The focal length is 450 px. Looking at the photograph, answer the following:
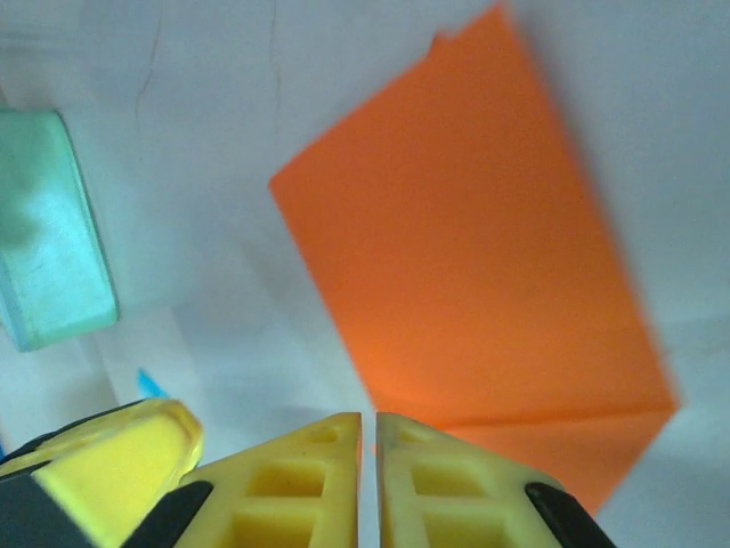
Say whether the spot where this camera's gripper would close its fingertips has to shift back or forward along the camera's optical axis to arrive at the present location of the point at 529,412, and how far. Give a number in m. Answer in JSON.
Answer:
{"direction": "forward", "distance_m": 0.040}

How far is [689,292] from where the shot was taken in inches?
3.80

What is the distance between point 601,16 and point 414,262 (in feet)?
0.272

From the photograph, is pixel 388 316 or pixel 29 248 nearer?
pixel 388 316

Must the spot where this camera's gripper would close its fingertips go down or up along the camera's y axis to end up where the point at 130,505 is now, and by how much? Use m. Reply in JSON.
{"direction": "down", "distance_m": 0.036}

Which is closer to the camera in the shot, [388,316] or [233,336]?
[388,316]

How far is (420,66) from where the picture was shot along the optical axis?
0.129 meters

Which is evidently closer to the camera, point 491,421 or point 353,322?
point 491,421

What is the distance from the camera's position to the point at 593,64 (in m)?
0.098

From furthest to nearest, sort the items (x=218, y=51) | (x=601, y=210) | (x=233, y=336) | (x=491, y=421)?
(x=233, y=336) → (x=218, y=51) → (x=491, y=421) → (x=601, y=210)

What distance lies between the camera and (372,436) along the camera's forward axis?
197 millimetres

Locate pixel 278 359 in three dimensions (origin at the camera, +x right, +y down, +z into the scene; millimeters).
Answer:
(-45, 45, 240)

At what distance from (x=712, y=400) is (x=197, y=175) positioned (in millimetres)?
242

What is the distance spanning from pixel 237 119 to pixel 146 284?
0.223 metres

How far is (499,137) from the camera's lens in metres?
0.118

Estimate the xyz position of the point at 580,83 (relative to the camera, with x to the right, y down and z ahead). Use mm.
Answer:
(49, -43, 101)

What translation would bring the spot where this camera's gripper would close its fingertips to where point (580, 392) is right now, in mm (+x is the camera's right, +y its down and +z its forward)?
(57, -2, 26)

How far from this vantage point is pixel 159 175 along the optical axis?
28.8cm

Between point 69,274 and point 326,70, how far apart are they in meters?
0.380

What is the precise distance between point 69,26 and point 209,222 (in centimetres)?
22.5

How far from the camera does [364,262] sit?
169 millimetres

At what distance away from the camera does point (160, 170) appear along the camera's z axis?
28.5 cm

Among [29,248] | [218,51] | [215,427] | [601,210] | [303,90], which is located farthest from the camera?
[29,248]

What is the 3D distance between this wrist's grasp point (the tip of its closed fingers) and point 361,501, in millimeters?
146

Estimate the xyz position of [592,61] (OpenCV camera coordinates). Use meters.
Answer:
(0.051, -0.047, 0.098)

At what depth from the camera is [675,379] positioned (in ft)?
0.338

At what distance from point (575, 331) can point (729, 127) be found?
56 millimetres
